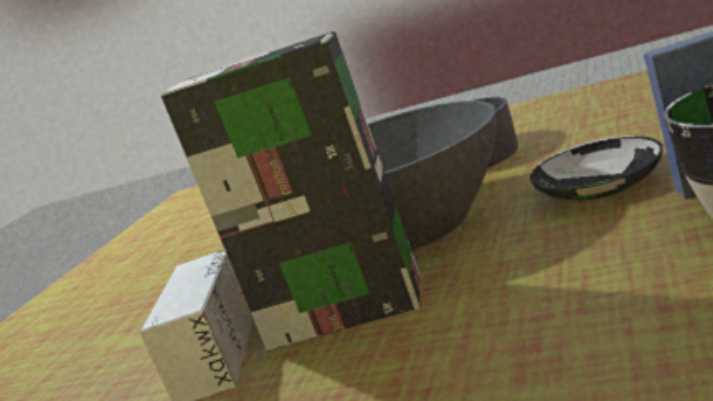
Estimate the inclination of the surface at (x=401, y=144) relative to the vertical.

approximately 26°

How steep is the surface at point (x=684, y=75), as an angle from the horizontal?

approximately 90°

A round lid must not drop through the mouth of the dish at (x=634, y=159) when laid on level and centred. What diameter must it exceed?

approximately 6.5 cm

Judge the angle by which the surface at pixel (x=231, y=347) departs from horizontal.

approximately 90°

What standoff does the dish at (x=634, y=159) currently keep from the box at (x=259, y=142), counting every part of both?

approximately 7.7 cm

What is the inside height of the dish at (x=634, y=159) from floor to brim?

approximately 0.9 cm

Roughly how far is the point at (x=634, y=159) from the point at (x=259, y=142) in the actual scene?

approximately 20.5 cm

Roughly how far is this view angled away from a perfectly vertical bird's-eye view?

approximately 74°

